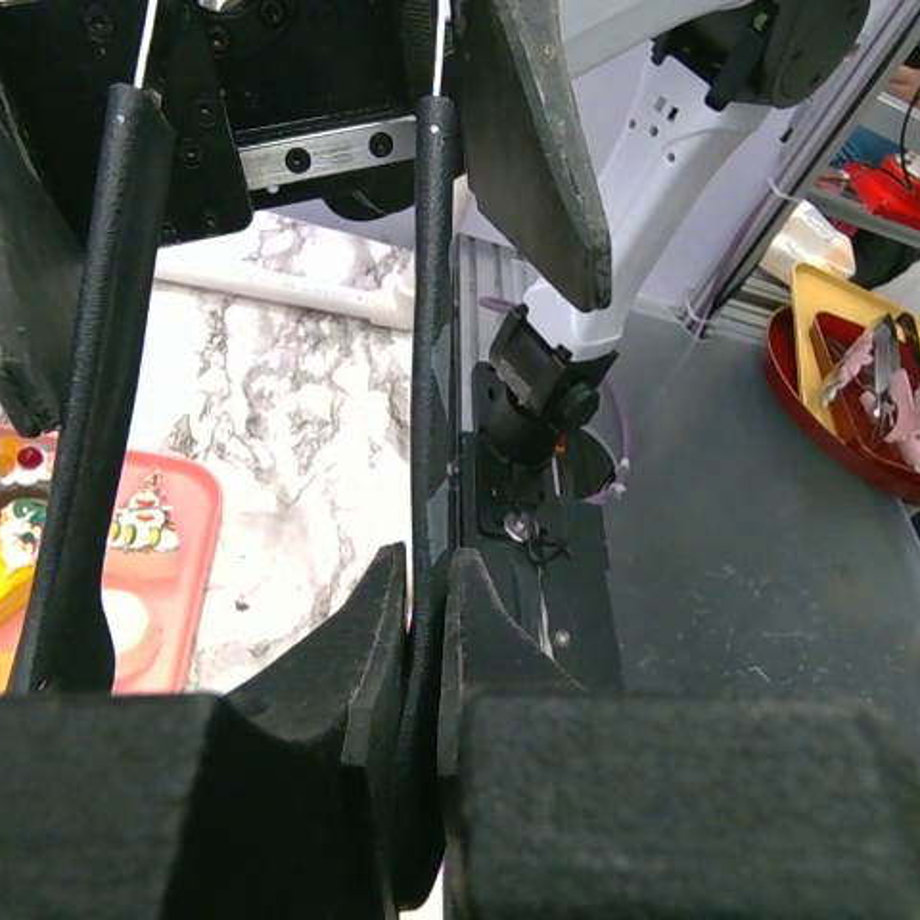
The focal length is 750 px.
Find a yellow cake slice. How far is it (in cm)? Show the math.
Position in the image: (20, 531)
Opposite edges: (0, 626), (23, 500)
Span in pixels = √((23 − 0)² + (626 − 500)²) = 128 px
Real span ≈ 7.4 cm
Depth = focal length × real span ÷ span in pixels = 750 × 7.4 ÷ 128 = 43.4 cm
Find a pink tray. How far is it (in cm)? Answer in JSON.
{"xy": [177, 602], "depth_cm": 48.0}
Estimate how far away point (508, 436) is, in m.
0.630
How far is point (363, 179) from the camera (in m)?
0.173
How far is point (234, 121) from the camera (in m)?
0.162
